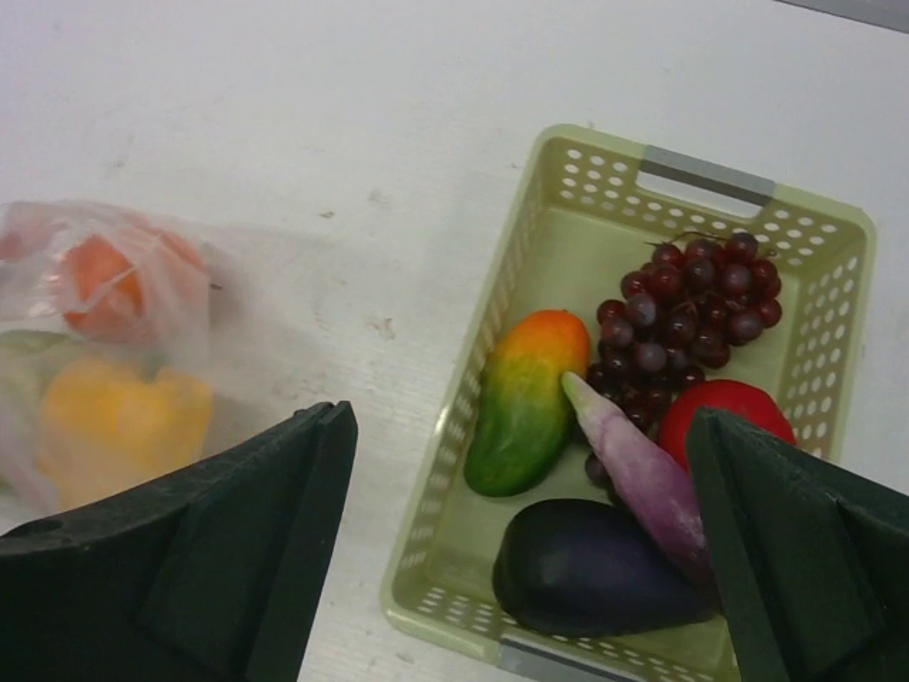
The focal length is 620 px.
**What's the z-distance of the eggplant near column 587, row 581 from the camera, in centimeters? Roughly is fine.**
It's 32 centimeters away.

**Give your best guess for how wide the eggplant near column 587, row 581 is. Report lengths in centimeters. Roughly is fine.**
That'd be about 7 centimeters.

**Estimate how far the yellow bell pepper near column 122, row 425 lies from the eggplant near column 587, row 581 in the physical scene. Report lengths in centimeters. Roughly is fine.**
Best guess: 25 centimeters.

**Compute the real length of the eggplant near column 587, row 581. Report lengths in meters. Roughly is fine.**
It comes to about 0.10 meters.

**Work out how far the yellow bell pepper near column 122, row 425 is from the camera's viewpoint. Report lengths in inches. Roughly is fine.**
I'd say 12 inches.

